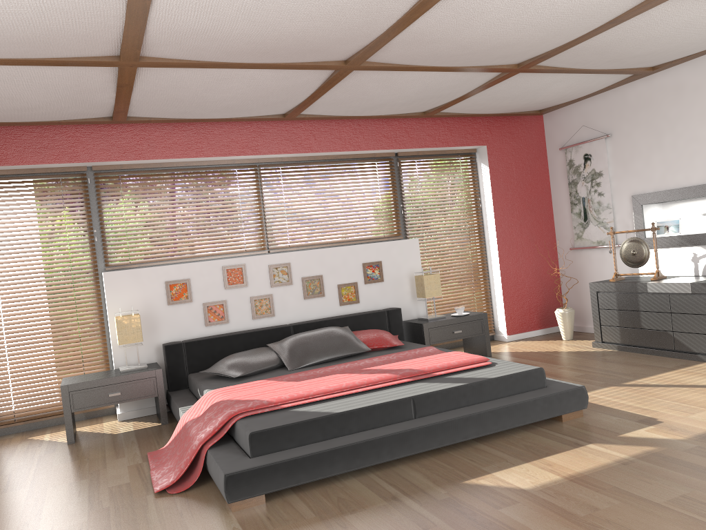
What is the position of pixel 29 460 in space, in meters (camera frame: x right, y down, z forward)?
(-2.15, 1.30, 4.07)

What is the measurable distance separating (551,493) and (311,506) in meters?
1.07

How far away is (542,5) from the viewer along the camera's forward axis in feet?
10.8

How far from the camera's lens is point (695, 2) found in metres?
3.60

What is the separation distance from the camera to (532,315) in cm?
668

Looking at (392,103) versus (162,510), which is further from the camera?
(392,103)

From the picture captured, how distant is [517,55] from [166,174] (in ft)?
10.1

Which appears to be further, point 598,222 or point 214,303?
point 598,222

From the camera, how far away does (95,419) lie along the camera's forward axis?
5.07 m

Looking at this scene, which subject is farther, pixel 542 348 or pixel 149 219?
pixel 542 348

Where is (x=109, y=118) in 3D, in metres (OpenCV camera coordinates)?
(-1.89, -1.14, 4.75)

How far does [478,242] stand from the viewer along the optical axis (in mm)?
6641

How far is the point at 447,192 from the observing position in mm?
6504

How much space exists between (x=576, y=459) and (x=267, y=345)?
2.60 m

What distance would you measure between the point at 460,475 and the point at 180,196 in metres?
3.64

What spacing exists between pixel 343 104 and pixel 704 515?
378 centimetres

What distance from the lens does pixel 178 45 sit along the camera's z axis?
10.9ft

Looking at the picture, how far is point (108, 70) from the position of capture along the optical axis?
144 inches

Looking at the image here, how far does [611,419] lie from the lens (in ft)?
11.7

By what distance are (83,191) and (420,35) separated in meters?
3.14

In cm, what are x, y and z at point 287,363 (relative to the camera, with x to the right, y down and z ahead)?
(-49, 75, 464)

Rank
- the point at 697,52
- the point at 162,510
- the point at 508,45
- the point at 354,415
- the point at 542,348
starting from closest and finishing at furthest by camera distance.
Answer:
the point at 162,510
the point at 354,415
the point at 508,45
the point at 697,52
the point at 542,348

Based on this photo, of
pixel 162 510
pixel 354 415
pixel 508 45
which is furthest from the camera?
pixel 508 45
